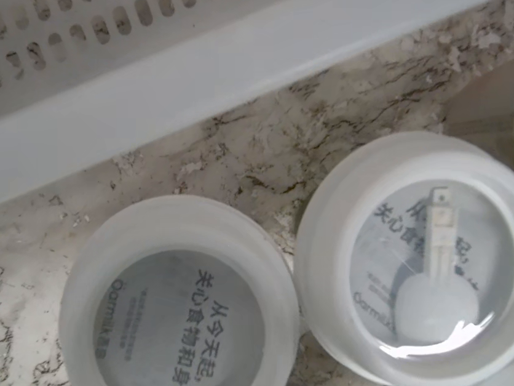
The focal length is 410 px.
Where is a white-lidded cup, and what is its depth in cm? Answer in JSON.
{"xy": [178, 321], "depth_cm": 11.3}
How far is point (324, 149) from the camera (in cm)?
18.4
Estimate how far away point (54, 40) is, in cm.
17.2
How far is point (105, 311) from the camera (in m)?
0.112
